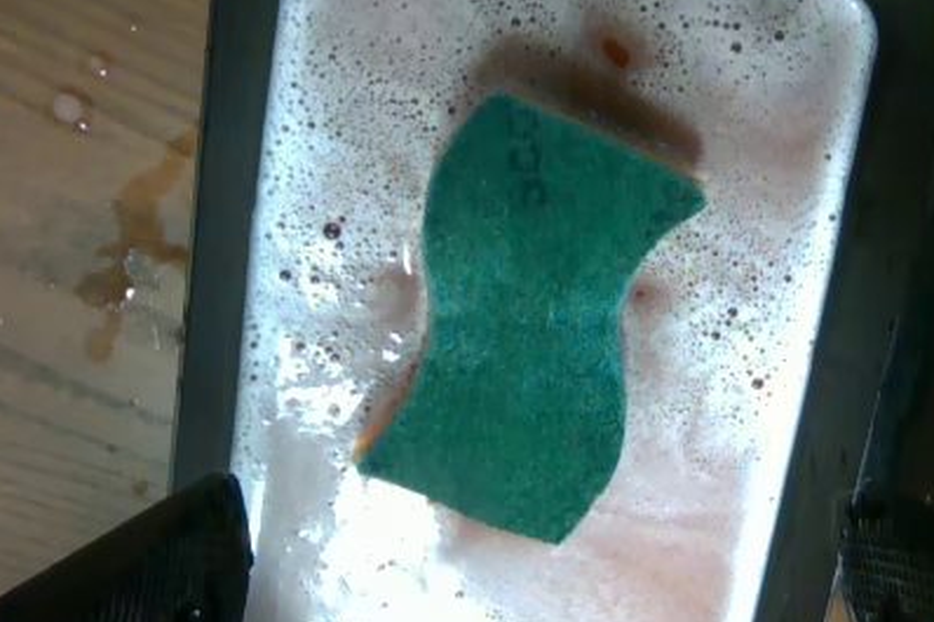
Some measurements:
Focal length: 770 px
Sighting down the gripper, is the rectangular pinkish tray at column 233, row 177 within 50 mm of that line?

No.

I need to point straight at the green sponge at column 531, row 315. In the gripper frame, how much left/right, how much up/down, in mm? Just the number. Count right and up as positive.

(-4, -38)

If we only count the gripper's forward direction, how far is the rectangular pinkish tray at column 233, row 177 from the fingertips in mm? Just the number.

127

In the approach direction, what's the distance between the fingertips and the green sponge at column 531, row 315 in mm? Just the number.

111

